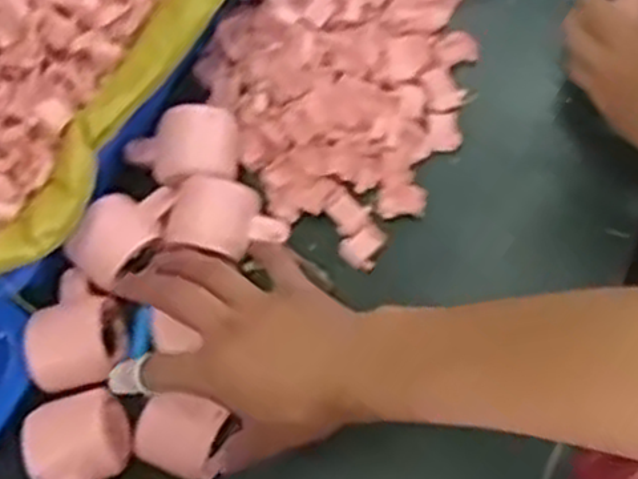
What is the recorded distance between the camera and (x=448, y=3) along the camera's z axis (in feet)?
2.33

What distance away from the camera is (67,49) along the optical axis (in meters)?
0.67

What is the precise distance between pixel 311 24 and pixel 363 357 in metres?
0.32

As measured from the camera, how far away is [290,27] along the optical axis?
2.312ft

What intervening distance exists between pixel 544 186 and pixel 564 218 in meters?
0.03

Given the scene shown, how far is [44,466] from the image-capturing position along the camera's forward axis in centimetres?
62.5

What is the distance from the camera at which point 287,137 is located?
2.286ft

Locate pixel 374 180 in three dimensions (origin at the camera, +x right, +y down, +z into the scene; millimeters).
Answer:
(41, -44, 689)

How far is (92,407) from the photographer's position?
2.117ft

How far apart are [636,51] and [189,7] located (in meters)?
0.31

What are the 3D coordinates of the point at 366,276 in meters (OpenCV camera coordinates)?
(0.036, 0.026, 0.688)

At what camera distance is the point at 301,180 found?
699mm

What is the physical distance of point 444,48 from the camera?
71.6 centimetres

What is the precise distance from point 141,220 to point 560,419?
37.1 centimetres

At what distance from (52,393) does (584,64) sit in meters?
0.42

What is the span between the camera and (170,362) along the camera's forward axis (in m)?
0.53

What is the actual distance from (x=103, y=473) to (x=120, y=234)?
0.16m

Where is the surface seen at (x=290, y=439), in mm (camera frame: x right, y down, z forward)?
(-13, 104, 511)
